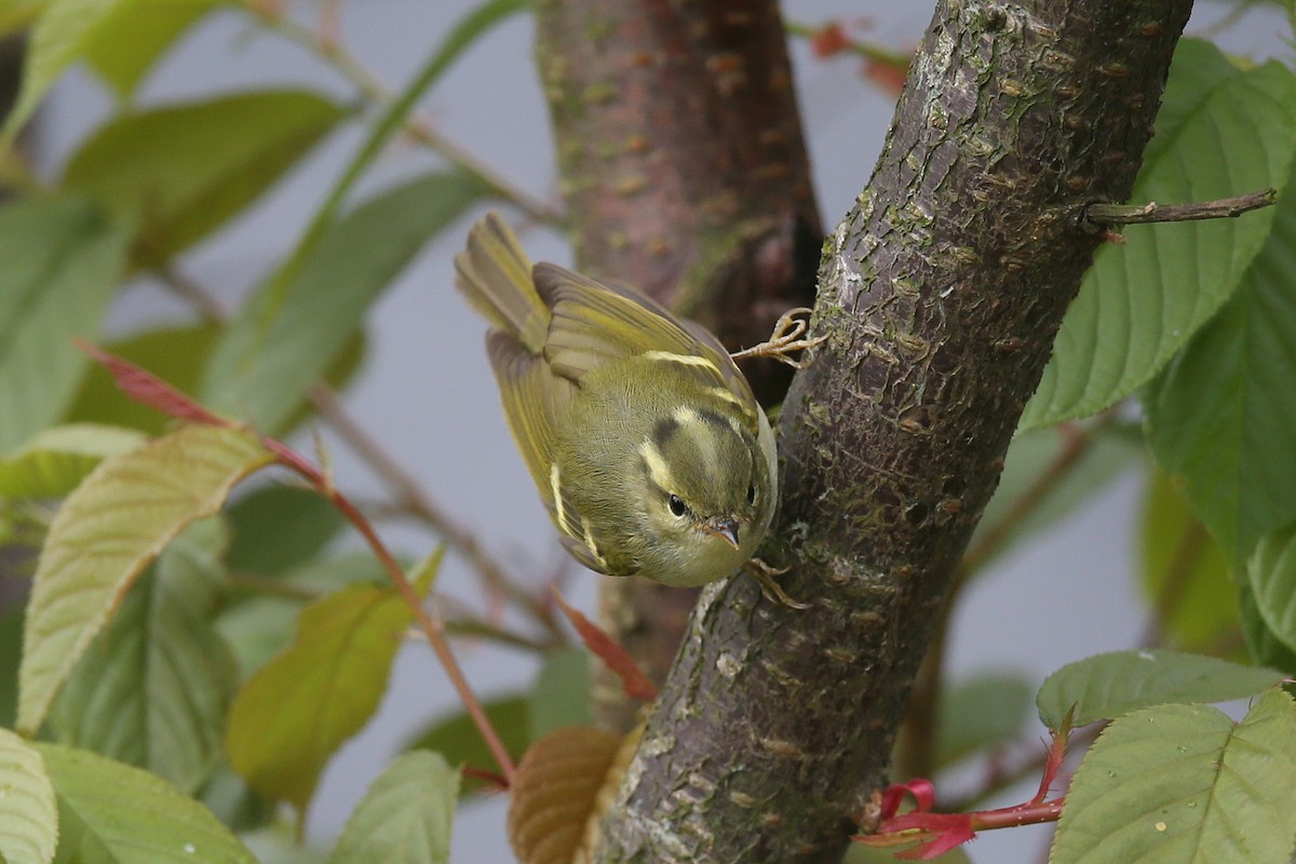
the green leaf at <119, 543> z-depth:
31.8 centimeters
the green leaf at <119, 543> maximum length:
6.1 centimeters
